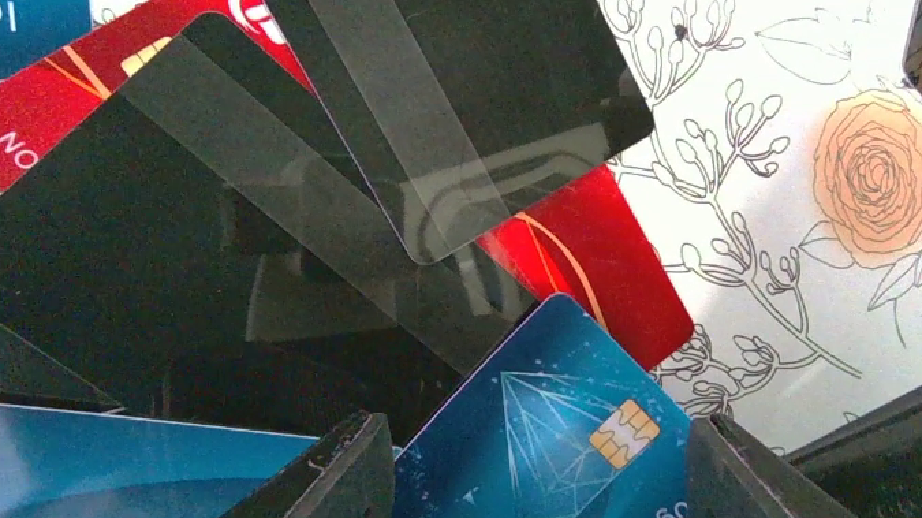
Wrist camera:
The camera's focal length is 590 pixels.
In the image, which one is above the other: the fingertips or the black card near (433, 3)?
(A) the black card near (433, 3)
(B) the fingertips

A

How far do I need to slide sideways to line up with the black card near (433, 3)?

Left 1.9 centimetres

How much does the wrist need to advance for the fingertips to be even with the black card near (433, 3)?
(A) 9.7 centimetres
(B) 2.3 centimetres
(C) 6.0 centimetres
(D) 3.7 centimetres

D

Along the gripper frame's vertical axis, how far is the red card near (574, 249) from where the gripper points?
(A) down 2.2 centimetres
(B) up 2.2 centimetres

B

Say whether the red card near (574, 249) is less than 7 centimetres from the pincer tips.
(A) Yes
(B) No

A

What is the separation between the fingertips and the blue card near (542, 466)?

1.0 centimetres

